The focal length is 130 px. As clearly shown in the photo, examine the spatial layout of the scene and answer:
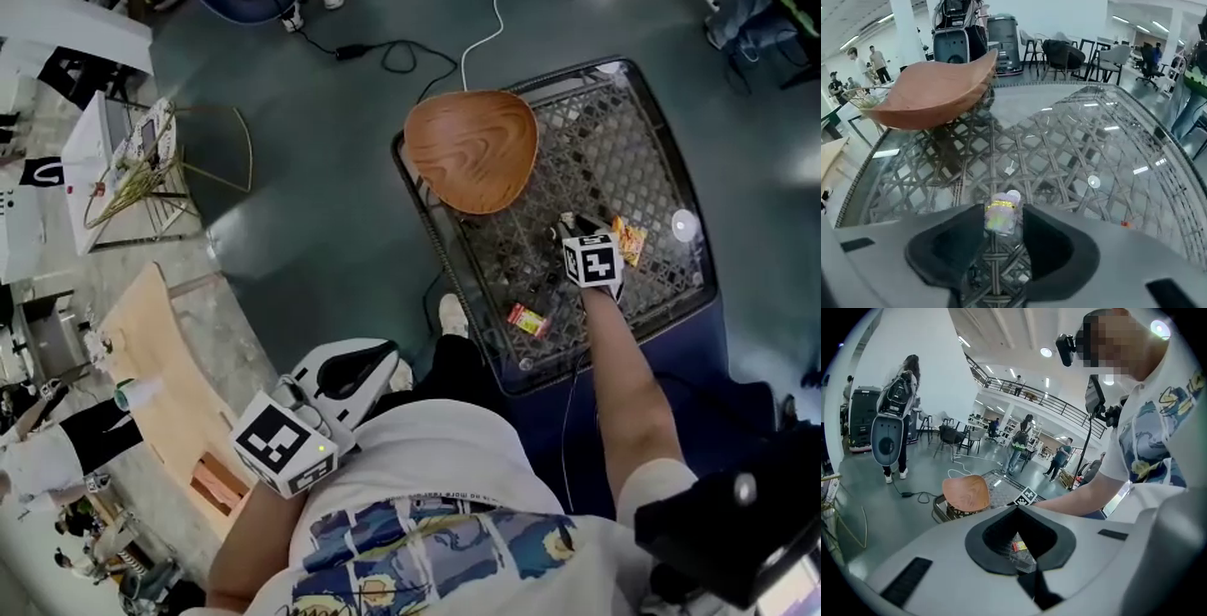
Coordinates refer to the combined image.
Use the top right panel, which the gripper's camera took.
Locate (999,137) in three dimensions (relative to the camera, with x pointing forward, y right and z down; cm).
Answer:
(20.7, -2.4, -2.7)

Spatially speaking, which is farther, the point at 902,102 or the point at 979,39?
the point at 979,39

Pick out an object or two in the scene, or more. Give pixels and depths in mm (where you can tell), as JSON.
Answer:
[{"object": "bowl", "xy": [941, 95], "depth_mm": 253}, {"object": "small shiny wrapped sweet", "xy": [1004, 213]}]

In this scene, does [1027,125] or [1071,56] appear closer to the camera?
[1027,125]

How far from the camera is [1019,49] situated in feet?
6.985

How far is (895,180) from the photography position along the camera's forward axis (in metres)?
0.158

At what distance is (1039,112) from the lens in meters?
0.242

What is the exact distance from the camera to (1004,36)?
1614 millimetres

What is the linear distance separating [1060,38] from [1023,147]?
11.091 ft

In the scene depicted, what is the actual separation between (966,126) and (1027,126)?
0.113 meters

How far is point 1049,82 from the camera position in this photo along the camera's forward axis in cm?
31.9

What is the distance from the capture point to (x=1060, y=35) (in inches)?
83.64

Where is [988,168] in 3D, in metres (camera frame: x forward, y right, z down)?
(0.173, -0.035, 0.019)

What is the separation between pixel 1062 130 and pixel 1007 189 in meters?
0.135

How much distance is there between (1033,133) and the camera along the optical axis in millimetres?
209

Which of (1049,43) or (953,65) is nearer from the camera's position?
(953,65)

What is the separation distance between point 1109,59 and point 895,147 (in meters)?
2.203

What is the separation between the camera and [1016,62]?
2.014 metres
